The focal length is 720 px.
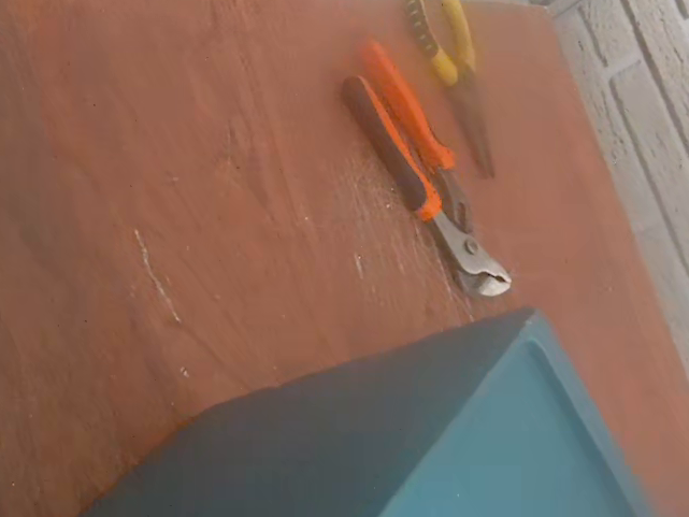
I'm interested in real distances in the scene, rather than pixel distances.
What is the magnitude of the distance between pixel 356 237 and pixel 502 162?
0.18m

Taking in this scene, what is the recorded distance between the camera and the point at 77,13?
414mm

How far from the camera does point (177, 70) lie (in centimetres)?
44.5

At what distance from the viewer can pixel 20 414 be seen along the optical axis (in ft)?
1.14

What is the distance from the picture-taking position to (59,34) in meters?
0.40

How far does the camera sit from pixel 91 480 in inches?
14.08

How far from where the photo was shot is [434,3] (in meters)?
0.61

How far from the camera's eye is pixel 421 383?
22.7cm

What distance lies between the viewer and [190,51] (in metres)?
0.46

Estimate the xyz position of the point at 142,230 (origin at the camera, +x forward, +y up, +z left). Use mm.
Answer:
(404, 16, 114)

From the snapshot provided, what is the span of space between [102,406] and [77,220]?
0.09 meters

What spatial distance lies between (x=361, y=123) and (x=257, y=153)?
3.79 inches

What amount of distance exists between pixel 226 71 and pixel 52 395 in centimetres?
21.8

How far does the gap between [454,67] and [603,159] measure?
0.682ft

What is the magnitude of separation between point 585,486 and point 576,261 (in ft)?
1.43

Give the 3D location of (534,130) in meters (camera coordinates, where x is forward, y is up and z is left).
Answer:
(0.649, 0.110, -0.171)

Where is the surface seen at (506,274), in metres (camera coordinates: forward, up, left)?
(0.563, -0.009, -0.124)

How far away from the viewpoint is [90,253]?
383 mm
